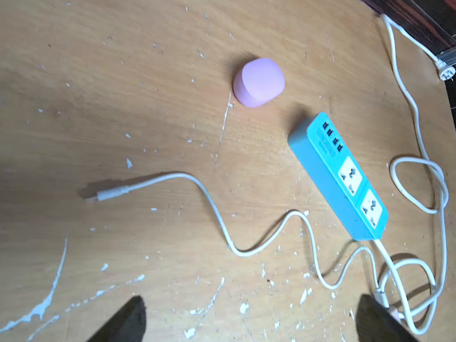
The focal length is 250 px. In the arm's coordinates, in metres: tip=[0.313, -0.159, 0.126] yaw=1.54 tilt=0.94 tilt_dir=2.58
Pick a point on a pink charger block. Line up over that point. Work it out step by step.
Pink charger block: pixel (258, 85)
Going straight down, the gripper lands at: (159, 279)
Error right in the image ≈ 0.074 m
Error up in the image ≈ 0.169 m
Image right, in the arm's axes = (cos(yaw), sin(yaw)) = (cos(1.54), sin(1.54)) = (0.031, 1.000)
Image up, in the arm's axes = (-sin(yaw), cos(yaw)) = (-1.000, 0.031)
Move = error right · image right + error up · image up = 0.074 · (0.031, 1.000) + 0.169 · (-1.000, 0.031) = (-0.167, 0.079) m
New position = tip + move = (0.313, -0.159) + (-0.167, 0.079) = (0.146, -0.080) m
Length of the move = √((-0.167)² + 0.079²) = 0.185 m
Already lined up (within 0.02 m)? 0.185 ≥ 0.02, so no
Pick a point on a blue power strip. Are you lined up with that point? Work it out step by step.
Blue power strip: pixel (316, 143)
Going straight down, the gripper lands at: (159, 279)
Error right in the image ≈ 0.148 m
Error up in the image ≈ 0.125 m
Image right, in the arm's axes = (cos(yaw), sin(yaw)) = (cos(1.54), sin(1.54)) = (0.031, 1.000)
Image up, in the arm's axes = (-sin(yaw), cos(yaw)) = (-1.000, 0.031)
Move = error right · image right + error up · image up = 0.148 · (0.031, 1.000) + 0.125 · (-1.000, 0.031) = (-0.120, 0.152) m
New position = tip + move = (0.313, -0.159) + (-0.120, 0.152) = (0.193, -0.007) m
Length of the move = √((-0.120)² + 0.152²) = 0.194 m
Lined up (within 0.02 m)? 0.194 ≥ 0.02, so no
